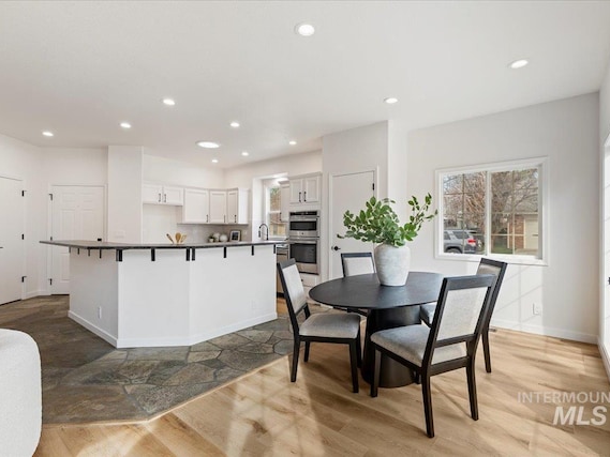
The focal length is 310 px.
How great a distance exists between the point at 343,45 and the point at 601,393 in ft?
10.7

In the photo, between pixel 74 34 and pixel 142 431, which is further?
pixel 74 34

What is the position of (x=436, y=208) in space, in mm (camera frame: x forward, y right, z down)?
(4283, 1832, -284)

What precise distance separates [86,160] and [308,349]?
215 inches

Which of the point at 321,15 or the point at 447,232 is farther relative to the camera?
the point at 447,232

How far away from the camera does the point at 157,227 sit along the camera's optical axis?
20.4 feet

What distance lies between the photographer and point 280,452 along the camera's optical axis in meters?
1.71

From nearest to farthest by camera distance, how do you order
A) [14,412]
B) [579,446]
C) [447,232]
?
[14,412] < [579,446] < [447,232]

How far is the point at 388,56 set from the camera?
256cm

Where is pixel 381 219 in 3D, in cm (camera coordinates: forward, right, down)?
(255, 63, -7)

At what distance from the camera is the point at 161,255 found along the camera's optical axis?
3216 millimetres

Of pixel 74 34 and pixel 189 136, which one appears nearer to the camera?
pixel 74 34

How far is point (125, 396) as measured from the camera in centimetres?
226

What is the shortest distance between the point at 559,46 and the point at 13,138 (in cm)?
717

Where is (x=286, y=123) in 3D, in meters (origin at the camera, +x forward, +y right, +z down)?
(4.22, -0.25, -1.43)

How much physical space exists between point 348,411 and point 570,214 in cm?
321

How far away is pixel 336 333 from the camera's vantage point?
235cm

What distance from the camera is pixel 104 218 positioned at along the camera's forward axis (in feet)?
18.7

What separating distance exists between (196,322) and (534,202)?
409 centimetres

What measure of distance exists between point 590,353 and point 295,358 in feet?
9.45

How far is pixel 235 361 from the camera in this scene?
2.85m

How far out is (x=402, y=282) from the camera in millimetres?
2554

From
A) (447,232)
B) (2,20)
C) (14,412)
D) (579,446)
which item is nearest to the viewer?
(14,412)
